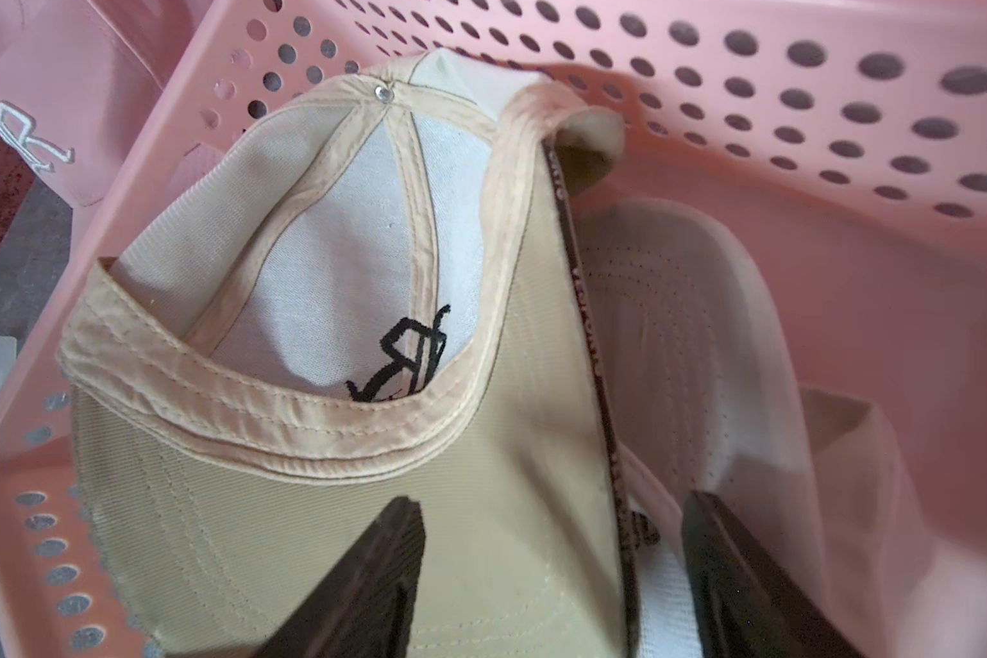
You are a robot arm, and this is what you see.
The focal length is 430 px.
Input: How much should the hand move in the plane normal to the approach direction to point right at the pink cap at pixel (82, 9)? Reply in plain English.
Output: Shift 272 millimetres left and 105 millimetres up.
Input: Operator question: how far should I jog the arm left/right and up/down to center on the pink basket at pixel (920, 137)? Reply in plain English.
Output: Go 88 millimetres right and 69 millimetres up.
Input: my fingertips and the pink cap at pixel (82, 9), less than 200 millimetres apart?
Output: No.
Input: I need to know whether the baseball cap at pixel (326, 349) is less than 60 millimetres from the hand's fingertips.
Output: No.
